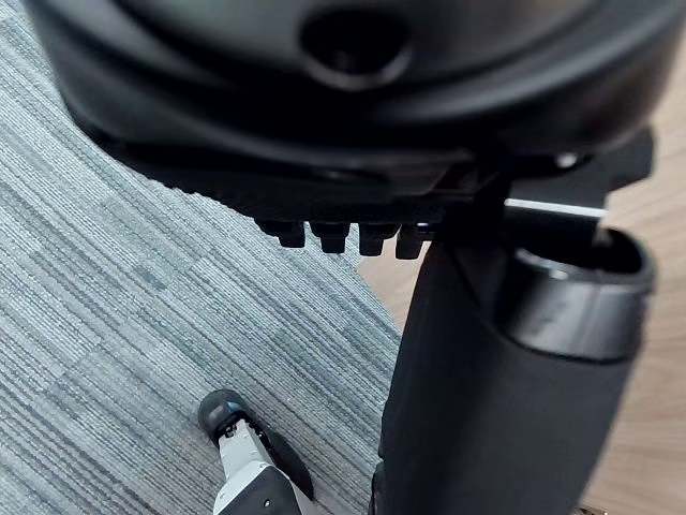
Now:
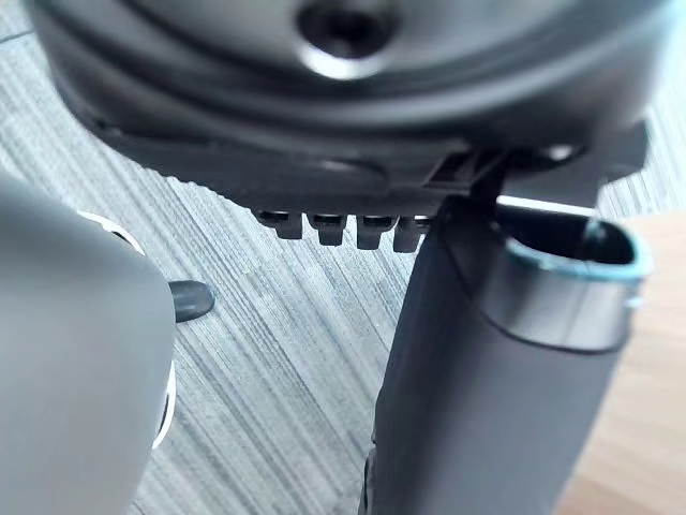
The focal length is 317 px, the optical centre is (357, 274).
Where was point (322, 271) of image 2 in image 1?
[171, 352]
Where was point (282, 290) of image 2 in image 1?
[109, 398]
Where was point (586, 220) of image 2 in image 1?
moved
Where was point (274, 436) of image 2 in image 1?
out of view
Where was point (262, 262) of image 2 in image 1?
[66, 367]
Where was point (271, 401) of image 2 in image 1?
out of view
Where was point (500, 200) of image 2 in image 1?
moved
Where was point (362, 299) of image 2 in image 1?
[250, 372]
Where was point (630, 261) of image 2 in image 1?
on the gripper
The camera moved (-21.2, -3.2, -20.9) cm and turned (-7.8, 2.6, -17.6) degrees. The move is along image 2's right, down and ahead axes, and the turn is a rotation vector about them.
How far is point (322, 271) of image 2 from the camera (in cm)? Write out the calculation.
Same point in image 1: (171, 352)
Lens distortion: small
Without the rotation = (171, 352) rotated by (7.8, -2.6, 17.6) degrees = (145, 247)
Shift in x = 145 - 322 = -177 px
Pixels from centre = 145 - 357 = -212 px
Depth = (focal length · move right - pixels from centre · move ahead) / shift = (317 · (-21.2) - (-212) · (-20.9)) / (-177) = (-6720.4 - 4430.8) / (-177) = -11151.2 / (-177) = 63.0 cm
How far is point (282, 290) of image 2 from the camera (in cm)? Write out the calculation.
Same point in image 1: (109, 398)
Lens distortion: small
Without the rotation = (109, 398) rotated by (7.8, -2.6, 17.6) degrees = (72, 273)
Shift in x = 72 - 282 = -210 px
Pixels from centre = 72 - 357 = -285 px
Depth = (focal length · move right - pixels from centre · move ahead) / shift = (317 · (-21.2) - (-285) · (-20.9)) / (-210) = (-6720.4 - 5956.5) / (-210) = -12676.9 / (-210) = 60.4 cm
